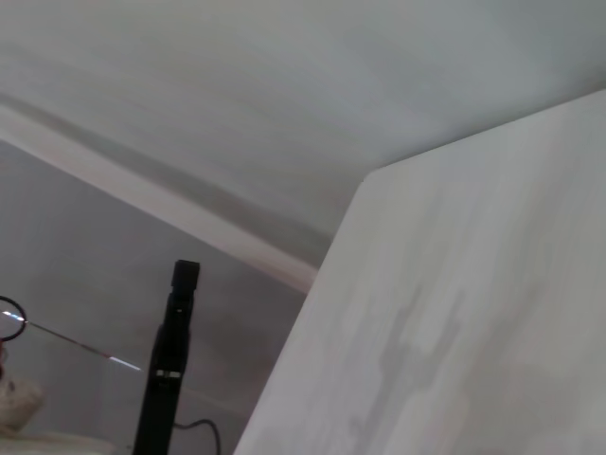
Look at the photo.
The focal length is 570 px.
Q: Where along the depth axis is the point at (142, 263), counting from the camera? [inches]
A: 61 inches
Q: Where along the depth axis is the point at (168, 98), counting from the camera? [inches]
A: 36 inches
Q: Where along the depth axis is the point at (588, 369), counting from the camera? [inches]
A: 13 inches
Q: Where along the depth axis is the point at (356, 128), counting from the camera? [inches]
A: 29 inches
